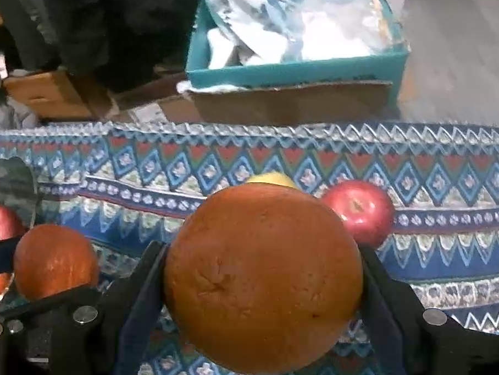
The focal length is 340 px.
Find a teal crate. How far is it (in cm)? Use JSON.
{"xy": [387, 66], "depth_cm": 48.5}
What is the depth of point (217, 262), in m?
0.087
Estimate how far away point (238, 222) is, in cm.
9.2
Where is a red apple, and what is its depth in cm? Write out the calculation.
Location: (362, 206)
Edge pixels: (341, 181), (387, 236)
Size in pixels = sqrt((387 - 341)^2 + (236 - 181)^2) = 72 px
Actual size: about 6.3 cm
Distance from the camera = focal length * actual size / size in pixels = 340 * 6.3 / 72 = 29.8 cm
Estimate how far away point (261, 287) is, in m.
0.081
